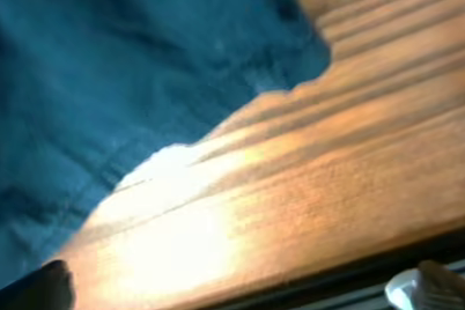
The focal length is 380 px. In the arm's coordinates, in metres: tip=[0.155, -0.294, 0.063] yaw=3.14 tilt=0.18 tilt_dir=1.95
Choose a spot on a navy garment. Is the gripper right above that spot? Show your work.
Navy garment: at (74, 49)
Spot straight below the gripper: (232, 122)
Error right in the picture ≈ -0.055 m
Error up in the picture ≈ 0.034 m
Picture right, in the arm's axes = (cos(yaw), sin(yaw)) = (cos(3.14), sin(3.14)) = (-1.000, 0.002)
Picture up, in the arm's axes = (-sin(yaw), cos(yaw)) = (-0.002, -1.000)
Move = error right × picture right + error up × picture up = -0.055 × (-1.000, 0.002) + 0.034 × (-0.002, -1.000) = (0.055, -0.034) m
New position = tip + move = (0.155, -0.294) + (0.055, -0.034) = (0.210, -0.328) m
Length of the move = √(0.055² + (-0.034)²) = 0.065 m
Lined up (within 0.02 m)? 0.065 ≥ 0.02, so no
